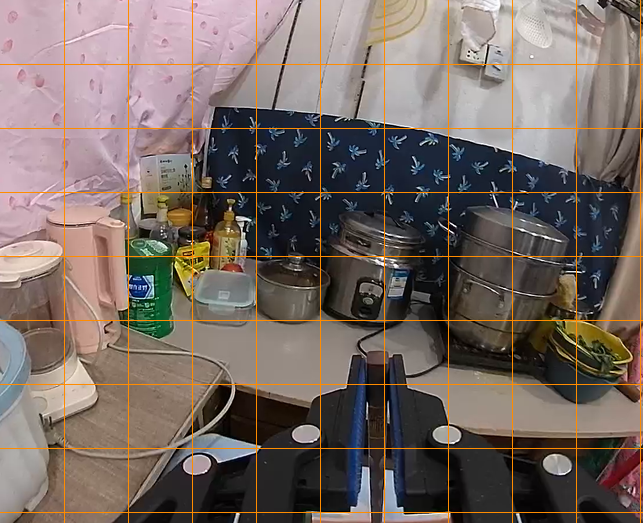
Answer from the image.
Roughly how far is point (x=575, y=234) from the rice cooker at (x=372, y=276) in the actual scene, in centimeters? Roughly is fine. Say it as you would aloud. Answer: Seventy-one centimetres
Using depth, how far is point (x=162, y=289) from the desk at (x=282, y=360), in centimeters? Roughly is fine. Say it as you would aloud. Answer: Twenty-nine centimetres
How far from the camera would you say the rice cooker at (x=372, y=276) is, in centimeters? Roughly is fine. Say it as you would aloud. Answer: Eighty-five centimetres
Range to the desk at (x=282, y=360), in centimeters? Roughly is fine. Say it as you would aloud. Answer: Seventy-two centimetres
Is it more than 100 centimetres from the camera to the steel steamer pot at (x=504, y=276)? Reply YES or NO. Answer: NO
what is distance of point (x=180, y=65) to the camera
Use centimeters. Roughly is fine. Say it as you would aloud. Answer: Eighty centimetres
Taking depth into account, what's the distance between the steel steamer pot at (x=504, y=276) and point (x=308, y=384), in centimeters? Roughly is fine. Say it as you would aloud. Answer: Forty-seven centimetres
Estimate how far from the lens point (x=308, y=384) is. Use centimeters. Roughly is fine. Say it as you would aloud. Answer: Sixty-five centimetres
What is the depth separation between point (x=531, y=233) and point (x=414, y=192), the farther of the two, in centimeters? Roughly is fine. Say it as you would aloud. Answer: Thirty-eight centimetres
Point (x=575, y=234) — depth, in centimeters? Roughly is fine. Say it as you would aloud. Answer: Ninety-four centimetres
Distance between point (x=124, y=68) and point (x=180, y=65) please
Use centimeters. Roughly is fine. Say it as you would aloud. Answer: Twenty centimetres
